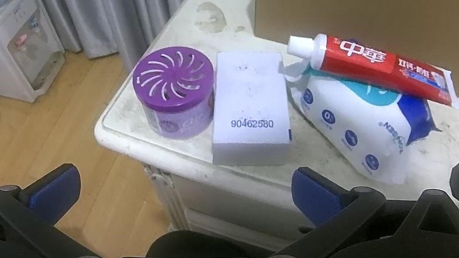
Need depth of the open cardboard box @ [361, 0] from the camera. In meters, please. 0.254 meters or so.
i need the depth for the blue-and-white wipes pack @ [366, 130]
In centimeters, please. Close to 20.4 centimeters.
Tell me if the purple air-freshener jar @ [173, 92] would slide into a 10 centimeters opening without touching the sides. Yes.
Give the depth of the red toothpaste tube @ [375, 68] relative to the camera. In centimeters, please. Somewhere near 20.3 centimeters.
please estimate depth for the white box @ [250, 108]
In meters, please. 0.240 meters.
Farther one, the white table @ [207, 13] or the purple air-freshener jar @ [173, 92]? The white table is deeper.
